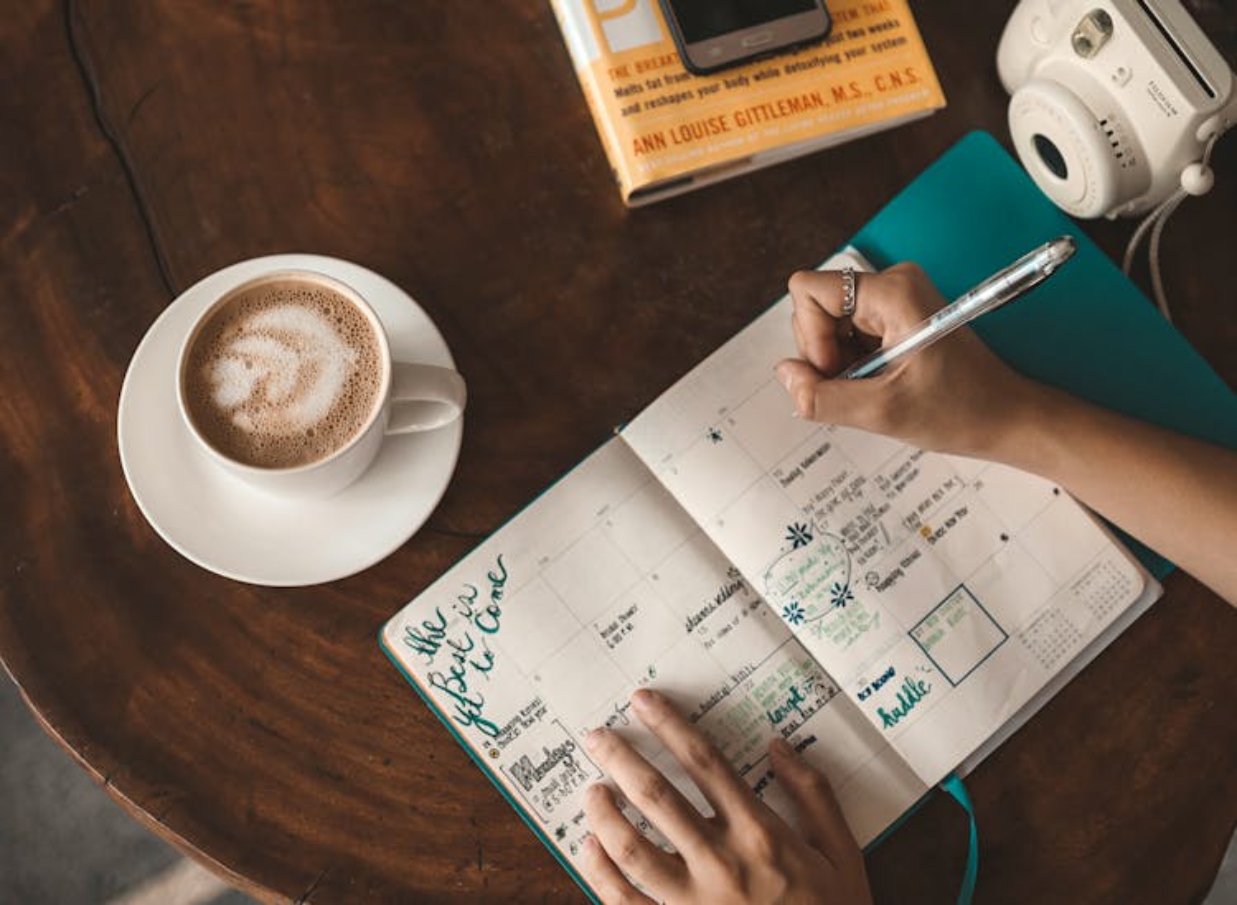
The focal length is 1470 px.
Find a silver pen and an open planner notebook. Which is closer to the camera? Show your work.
Silver pen: pixel (972, 305), depth: about 57.7 cm
Open planner notebook: pixel (764, 602), depth: about 67.4 cm
Depths: 57.7 < 67.4
Closer to the camera: silver pen
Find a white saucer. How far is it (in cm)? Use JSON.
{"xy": [258, 515], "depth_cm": 64.3}
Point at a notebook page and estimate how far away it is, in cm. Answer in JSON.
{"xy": [619, 637], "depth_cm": 66.3}
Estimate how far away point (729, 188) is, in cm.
71.0
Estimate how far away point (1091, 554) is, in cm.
68.0
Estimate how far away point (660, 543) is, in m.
0.671
